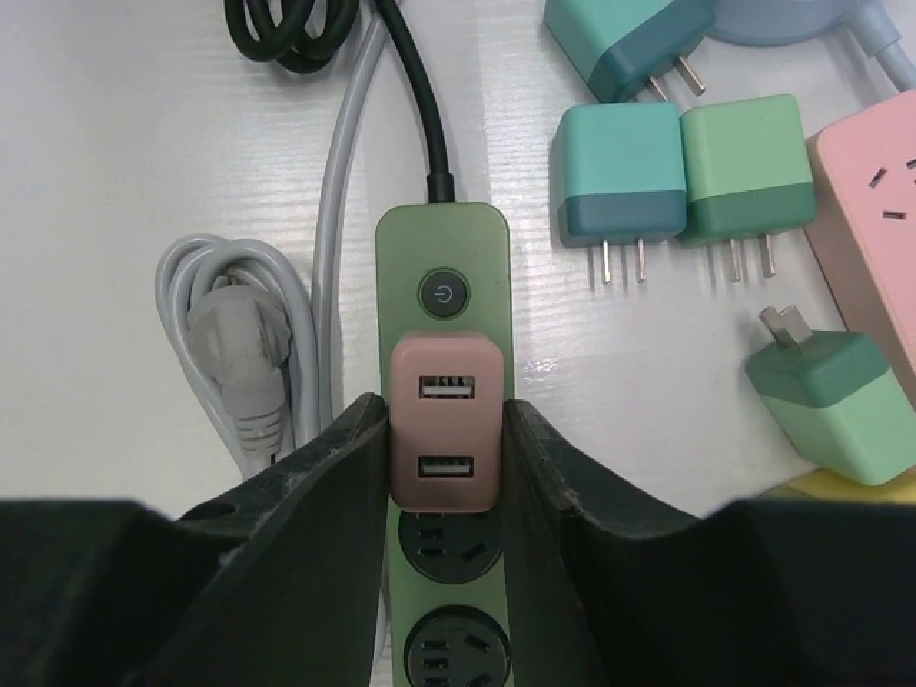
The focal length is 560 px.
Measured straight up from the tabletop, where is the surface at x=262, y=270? Measured up from the tabletop, the surface at x=262, y=270 is at 2.4 cm.
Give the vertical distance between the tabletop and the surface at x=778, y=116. The surface at x=778, y=116 is 2.5 cm above the tabletop.
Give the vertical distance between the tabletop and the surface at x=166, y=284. Measured up from the tabletop, the surface at x=166, y=284 is at 1.6 cm.
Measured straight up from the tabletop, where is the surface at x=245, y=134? Measured up from the tabletop, the surface at x=245, y=134 is at 0.0 cm.
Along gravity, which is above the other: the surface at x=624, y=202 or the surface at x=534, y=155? The one that's higher is the surface at x=624, y=202.
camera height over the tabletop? The camera is 21.7 cm above the tabletop.
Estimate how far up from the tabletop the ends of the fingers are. The tool tip's height over the tabletop is 6.8 cm.
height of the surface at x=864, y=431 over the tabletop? Measured up from the tabletop, the surface at x=864, y=431 is at 4.0 cm.
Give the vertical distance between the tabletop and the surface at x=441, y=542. The surface at x=441, y=542 is 3.0 cm above the tabletop.
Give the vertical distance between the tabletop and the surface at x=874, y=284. Measured up from the tabletop, the surface at x=874, y=284 is at 2.6 cm.
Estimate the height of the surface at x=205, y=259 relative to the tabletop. Relative to the tabletop, the height of the surface at x=205, y=259 is 2.4 cm.
